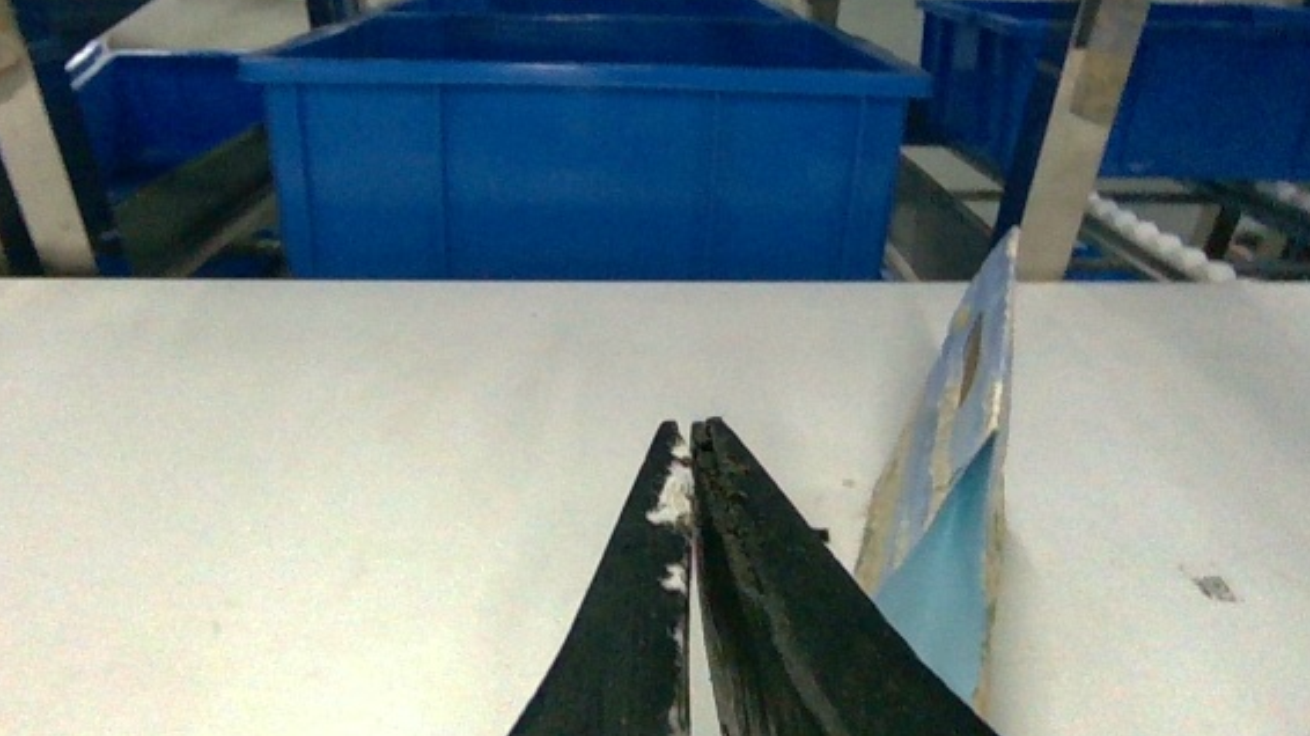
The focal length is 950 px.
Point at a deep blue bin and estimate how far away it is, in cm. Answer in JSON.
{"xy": [494, 142], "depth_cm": 65.3}
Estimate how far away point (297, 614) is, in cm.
40.4
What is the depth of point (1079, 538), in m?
0.439
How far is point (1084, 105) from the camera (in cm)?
56.9
